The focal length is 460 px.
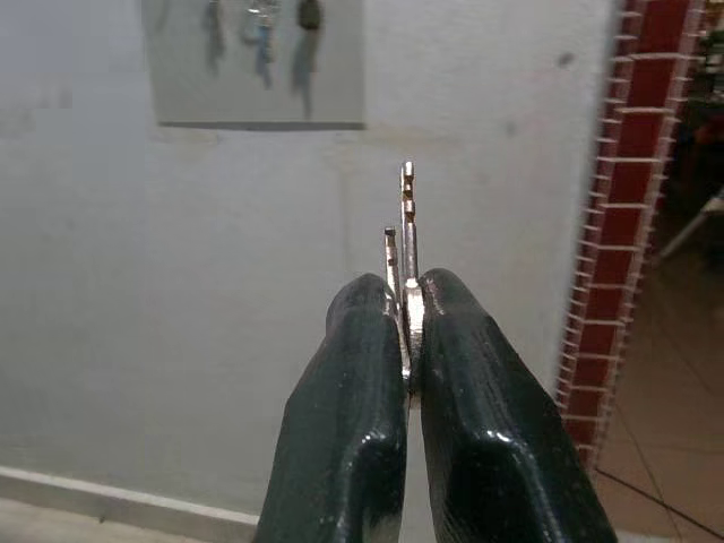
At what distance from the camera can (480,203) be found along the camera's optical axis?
58.1 cm

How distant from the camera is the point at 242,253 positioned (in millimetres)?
690

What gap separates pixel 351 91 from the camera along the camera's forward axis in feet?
1.842

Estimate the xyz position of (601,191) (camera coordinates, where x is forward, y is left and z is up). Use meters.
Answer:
(0.521, -0.272, 0.084)

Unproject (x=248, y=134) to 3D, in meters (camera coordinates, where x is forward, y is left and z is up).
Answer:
(0.613, 0.154, 0.176)

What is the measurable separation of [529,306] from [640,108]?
0.270 meters

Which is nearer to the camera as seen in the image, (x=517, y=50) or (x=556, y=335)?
(x=517, y=50)

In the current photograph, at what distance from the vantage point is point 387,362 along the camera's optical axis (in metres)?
0.067

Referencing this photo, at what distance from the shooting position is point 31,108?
68.6cm

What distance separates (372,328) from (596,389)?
0.640m

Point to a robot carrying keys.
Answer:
(404, 244)

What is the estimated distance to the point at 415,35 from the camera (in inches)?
20.69

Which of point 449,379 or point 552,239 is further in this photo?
point 552,239

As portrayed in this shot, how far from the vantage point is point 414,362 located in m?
0.079

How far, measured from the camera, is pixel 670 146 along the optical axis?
0.483m

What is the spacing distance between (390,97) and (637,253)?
345 millimetres

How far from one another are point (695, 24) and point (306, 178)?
17.61 inches
